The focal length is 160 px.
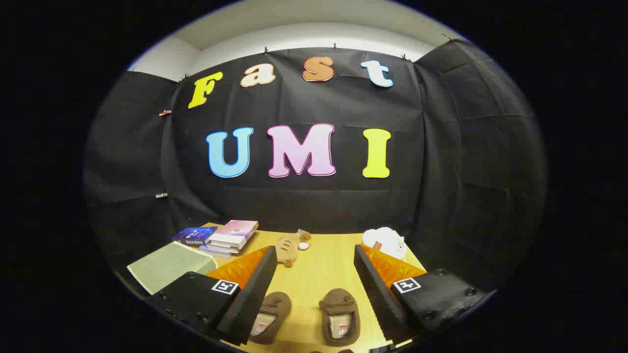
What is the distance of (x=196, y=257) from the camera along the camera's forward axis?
0.30 metres

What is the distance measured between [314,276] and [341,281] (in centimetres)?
9.5

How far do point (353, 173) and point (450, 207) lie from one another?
0.61 metres

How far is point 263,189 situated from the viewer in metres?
0.85

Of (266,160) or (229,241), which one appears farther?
(266,160)

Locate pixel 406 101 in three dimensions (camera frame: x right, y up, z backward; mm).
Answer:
(528, 563, -740)

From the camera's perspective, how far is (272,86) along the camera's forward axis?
2.419 feet

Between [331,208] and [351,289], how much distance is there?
1.734 ft

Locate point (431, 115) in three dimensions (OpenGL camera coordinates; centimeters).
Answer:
(68.3, 46.6, -71.7)

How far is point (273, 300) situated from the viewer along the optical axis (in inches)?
12.07

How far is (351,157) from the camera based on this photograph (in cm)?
80.7

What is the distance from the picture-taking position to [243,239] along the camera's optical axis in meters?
0.56

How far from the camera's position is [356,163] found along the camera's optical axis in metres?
0.81

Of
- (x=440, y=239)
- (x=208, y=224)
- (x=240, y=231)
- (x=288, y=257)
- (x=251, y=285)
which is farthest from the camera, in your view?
(x=208, y=224)

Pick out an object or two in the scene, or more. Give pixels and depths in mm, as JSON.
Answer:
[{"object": "small tan plush toy", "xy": [288, 247], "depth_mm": 561}, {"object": "wooden table", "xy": [314, 274], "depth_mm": 459}, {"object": "white plush toy", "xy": [385, 242], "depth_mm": 462}, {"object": "dark blue book", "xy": [195, 235], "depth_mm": 583}]

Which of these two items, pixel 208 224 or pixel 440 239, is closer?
pixel 440 239

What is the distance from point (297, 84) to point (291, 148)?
43.6 cm

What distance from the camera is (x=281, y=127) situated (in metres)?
0.78
